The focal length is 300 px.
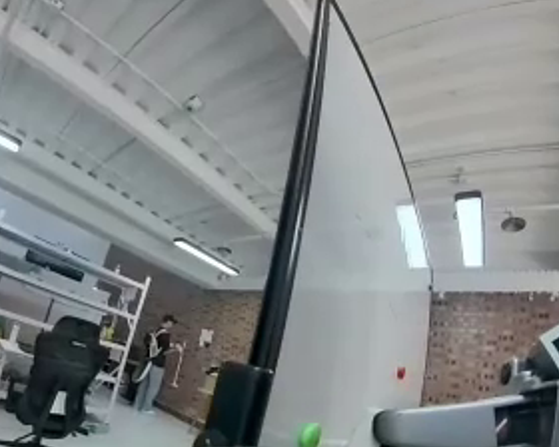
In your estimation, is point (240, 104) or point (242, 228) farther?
point (242, 228)

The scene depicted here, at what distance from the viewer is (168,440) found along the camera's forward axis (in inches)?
151.12

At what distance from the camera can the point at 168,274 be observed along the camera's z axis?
7.386 m

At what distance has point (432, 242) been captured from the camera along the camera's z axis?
14.528ft

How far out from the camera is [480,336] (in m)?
3.936

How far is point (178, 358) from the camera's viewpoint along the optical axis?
6.151 metres

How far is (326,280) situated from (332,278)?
0.020 metres

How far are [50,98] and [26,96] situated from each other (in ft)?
1.204

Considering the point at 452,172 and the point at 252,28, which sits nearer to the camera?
the point at 252,28

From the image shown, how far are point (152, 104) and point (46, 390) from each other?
2.962 m

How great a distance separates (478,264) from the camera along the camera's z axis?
3.630m

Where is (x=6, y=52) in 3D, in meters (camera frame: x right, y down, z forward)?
(-2.759, -2.035, 2.377)

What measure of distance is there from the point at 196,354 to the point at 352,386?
641.6cm

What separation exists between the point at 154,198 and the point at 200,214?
83.7 cm

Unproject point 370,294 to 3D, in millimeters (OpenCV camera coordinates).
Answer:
(170, 126, 542)

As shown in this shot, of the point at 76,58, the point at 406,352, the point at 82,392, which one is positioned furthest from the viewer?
the point at 76,58

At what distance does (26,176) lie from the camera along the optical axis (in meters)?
3.942

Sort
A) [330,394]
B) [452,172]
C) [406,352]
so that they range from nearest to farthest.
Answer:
[330,394]
[406,352]
[452,172]

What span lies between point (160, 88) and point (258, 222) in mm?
2310

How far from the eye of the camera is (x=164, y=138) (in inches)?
128.39

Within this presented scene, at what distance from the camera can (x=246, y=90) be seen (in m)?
2.760

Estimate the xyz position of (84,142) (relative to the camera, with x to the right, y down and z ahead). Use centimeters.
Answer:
(-263.9, -124.7, 373.6)

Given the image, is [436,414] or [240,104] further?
[240,104]
